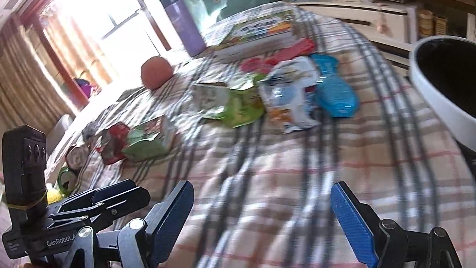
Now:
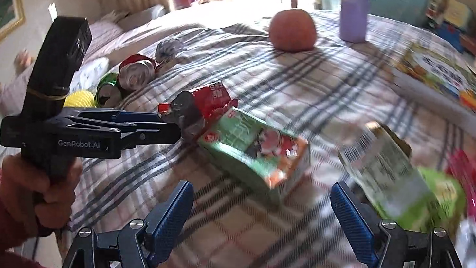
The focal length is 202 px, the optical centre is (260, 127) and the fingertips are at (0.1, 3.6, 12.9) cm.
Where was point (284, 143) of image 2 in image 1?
[155, 122]
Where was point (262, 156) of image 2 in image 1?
[149, 134]
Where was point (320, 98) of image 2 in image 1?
[179, 98]
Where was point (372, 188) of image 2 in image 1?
[207, 112]
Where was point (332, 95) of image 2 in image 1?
[185, 92]
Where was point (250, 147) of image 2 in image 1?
[143, 135]
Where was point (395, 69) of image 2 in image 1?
[215, 51]
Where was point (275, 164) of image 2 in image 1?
[155, 132]
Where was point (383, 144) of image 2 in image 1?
[200, 91]
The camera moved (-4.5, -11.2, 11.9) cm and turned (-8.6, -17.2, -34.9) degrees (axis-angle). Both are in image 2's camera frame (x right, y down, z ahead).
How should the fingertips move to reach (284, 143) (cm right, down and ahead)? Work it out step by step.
Same point in image 1: (155, 122)
Lens distortion: too large to triangulate
Depth ≈ 14.2 cm
Right of the camera = (x - centre x) × depth / focal length = (284 - 260) × 14.2 / 202 = 1.7 cm
Down from the camera = (y - centre y) × depth / focal length = (143 - 127) × 14.2 / 202 = 1.1 cm
Offset = (right, down, depth) - fingertips = (1.7, 1.1, 14.2) - (0.1, 3.6, 12.9) = (1.6, -2.5, 1.3) cm
Would the fingertips close on that exact spot? no
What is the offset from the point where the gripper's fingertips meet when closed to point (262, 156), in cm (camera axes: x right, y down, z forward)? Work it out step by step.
Same point in image 1: (149, 134)
Lens distortion: too large to triangulate
Depth ≈ 13.9 cm
Right of the camera = (x - centre x) × depth / focal length = (262 - 260) × 13.9 / 202 = 0.1 cm
Down from the camera = (y - centre y) × depth / focal length = (156 - 127) × 13.9 / 202 = 2.0 cm
Offset = (right, down, depth) - fingertips = (0.1, 2.0, 13.9) - (0.1, 3.6, 12.9) = (0.0, -1.6, 1.0) cm
Would the fingertips close on that exact spot? maybe
